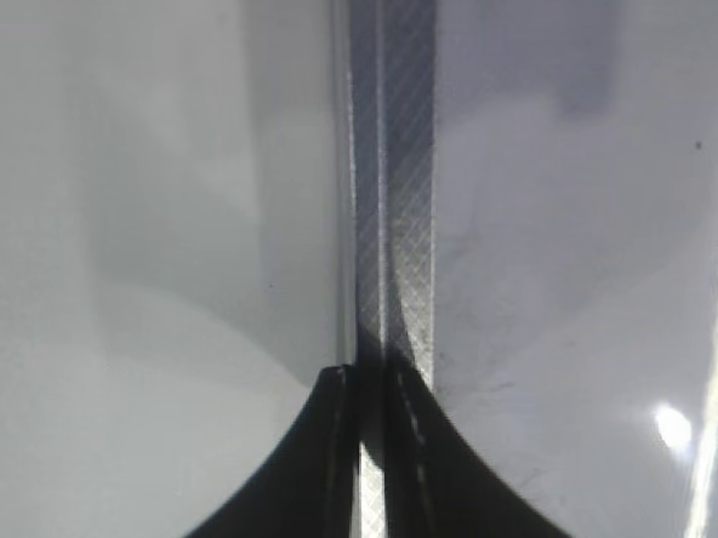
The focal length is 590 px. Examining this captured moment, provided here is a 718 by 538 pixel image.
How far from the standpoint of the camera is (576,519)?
146 millimetres

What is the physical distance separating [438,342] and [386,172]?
37 mm

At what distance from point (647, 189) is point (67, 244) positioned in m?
0.114

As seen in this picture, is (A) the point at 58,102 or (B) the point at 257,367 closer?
(A) the point at 58,102

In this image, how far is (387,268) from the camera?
0.374ft

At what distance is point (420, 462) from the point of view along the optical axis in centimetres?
8.3

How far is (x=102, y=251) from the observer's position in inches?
4.72

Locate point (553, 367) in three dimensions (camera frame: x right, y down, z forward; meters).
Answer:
(0.042, 0.021, 0.129)

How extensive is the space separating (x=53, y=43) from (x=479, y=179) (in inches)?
3.19

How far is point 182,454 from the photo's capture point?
0.137 meters

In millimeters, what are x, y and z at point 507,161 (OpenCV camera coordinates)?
(28, -20, 111)

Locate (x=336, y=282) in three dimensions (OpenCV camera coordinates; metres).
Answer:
(-0.004, 0.003, 0.116)

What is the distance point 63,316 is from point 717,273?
13.6 cm

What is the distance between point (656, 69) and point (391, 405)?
0.256ft

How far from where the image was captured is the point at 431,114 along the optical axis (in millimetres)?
106

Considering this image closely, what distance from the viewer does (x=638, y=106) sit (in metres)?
0.111

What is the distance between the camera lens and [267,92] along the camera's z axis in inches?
4.09

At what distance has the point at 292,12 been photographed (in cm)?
10.0

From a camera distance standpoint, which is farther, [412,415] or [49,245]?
[49,245]

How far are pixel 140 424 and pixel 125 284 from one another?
33mm

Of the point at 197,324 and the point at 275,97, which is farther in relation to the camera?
the point at 197,324
